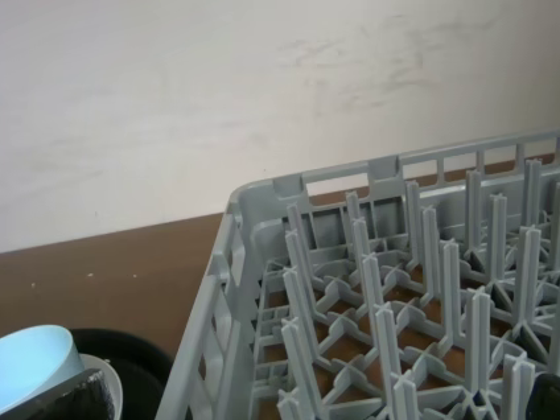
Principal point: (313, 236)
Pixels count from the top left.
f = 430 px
Operator: Compute the offset of the blue cup from the fingertips (where they meet when closed) in the camera frame, x right, y down, z forward, in mm.
Robot: (-191, 49, 191)
